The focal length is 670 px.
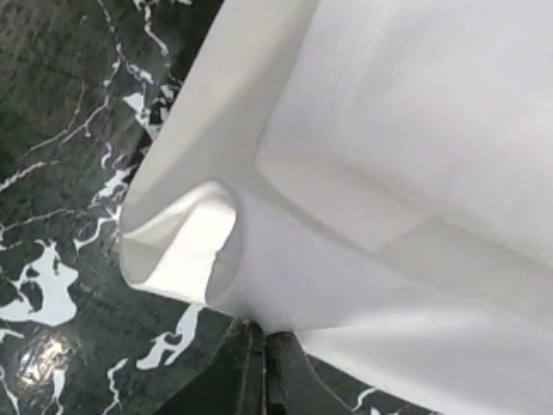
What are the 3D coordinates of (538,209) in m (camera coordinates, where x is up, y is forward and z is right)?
(-0.001, 0.228, 0.090)

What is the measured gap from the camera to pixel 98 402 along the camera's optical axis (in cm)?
28.0

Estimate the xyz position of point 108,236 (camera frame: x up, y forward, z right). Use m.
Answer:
(-0.010, 0.236, -0.060)

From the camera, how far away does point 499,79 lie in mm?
201

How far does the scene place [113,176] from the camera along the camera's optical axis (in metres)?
0.224

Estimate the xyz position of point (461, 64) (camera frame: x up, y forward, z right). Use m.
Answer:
(0.042, 0.197, 0.054)

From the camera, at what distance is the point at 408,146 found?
211mm

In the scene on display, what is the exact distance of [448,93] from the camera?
0.662ft

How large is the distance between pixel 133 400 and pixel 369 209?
0.446 ft

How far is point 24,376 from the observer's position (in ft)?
0.878

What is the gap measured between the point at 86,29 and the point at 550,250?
17.4 cm

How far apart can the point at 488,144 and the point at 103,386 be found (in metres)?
0.181

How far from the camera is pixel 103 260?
0.241m

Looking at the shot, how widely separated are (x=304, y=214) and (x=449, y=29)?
72mm

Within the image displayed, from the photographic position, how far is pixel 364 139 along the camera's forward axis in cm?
20.8

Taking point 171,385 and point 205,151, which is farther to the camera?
point 171,385

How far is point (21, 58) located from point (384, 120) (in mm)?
111

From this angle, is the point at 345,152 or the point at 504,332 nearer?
the point at 345,152

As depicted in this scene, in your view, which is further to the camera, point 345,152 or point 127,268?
point 127,268

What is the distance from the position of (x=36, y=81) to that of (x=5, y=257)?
0.069 m

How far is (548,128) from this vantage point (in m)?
0.212

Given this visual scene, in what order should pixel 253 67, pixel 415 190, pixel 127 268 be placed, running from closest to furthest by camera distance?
pixel 253 67
pixel 415 190
pixel 127 268

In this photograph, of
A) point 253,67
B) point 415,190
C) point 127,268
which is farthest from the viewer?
point 127,268
